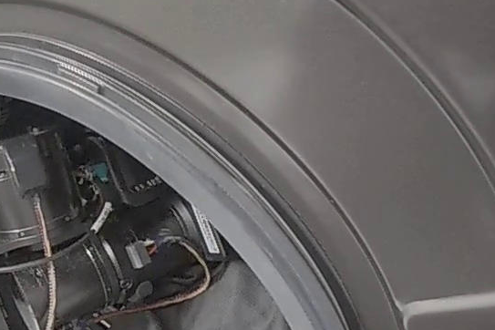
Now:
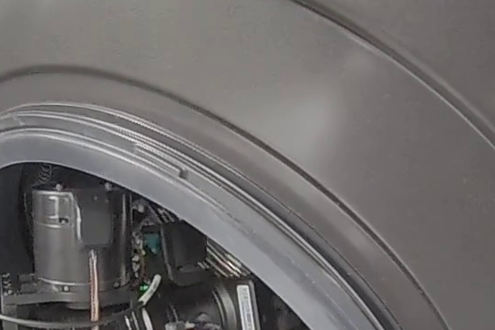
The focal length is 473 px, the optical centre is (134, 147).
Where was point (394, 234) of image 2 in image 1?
[316, 153]
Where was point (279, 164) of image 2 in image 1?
[204, 85]
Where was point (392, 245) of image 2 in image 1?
[315, 165]
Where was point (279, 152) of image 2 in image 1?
[203, 73]
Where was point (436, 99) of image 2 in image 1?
[346, 10]
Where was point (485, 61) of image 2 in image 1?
out of view
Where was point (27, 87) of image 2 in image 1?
out of view
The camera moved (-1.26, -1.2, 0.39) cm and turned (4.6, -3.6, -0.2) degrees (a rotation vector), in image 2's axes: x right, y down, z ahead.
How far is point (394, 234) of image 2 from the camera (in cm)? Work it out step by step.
Match in image 1: (316, 153)
Lens distortion: too large to triangulate
Estimated depth ≈ 11.9 cm
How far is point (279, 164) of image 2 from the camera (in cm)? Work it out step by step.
Match in image 1: (204, 85)
Lens distortion: small
With the camera's turn undone = (204, 85) rotated by (-4.6, 3.6, 0.2) degrees = (234, 123)
Disparity in x = 234 - 279 = -45 px
Pixels from centre = 234 - 134 = 100 px
Depth = (focal length · move right - pixels from centre · move ahead) / disparity = (473 · (-1.26) - 100 · 0.39) / (-45) = (-595.98 - 39) / (-45) = -634.98 / (-45) = 14.1 cm
